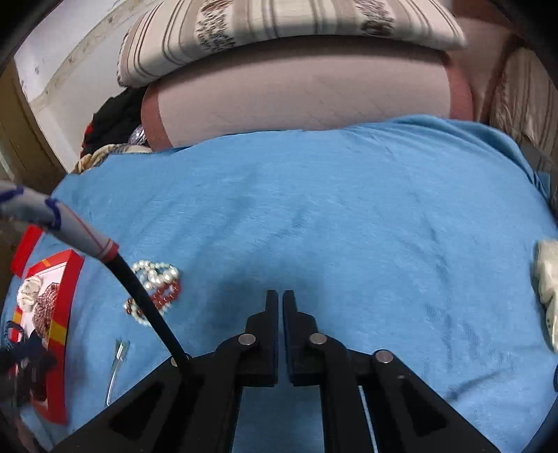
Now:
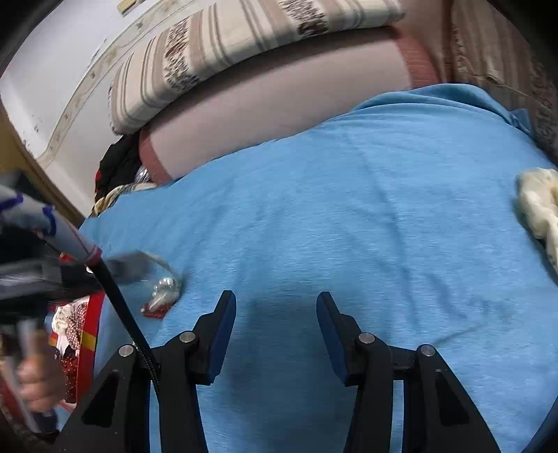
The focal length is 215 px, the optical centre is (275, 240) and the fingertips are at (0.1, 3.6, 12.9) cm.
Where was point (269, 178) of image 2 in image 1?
[301, 176]
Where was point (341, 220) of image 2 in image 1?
[389, 249]
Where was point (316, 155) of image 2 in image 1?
[357, 163]
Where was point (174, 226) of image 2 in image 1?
[175, 207]
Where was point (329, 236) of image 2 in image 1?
[377, 265]
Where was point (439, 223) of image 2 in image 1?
[477, 274]
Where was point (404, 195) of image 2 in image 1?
[450, 237]
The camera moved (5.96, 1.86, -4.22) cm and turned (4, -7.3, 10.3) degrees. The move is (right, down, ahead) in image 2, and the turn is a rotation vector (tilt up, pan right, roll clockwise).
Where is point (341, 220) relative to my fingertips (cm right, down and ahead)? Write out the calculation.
In image 1: (389, 249)
Lens distortion: too large to triangulate
Estimated depth ≈ 19.0 cm
Right of the camera ≈ 6.1 cm
Down from the camera ≈ -1.9 cm
From the fingertips = (right, down, depth) - fingertips = (6.1, -1.9, 19.0) - (0.1, 3.6, 12.9) = (6.0, -5.5, 6.1) cm
Between the fingers? no
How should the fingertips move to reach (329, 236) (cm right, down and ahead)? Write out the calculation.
In image 1: (377, 265)
Lens distortion: too large to triangulate
Estimated depth ≈ 18.7 cm
Right of the camera = (x - centre x) * depth / focal length = (329 - 275) * 18.7 / 215 = 4.7 cm
Down from the camera = (y - centre y) * depth / focal length = (236 - 240) * 18.7 / 215 = -0.3 cm
From the fingertips = (right, down, depth) - fingertips = (4.7, -0.3, 18.7) - (0.1, 3.6, 12.9) = (4.6, -3.9, 5.8) cm
Between the fingers? no
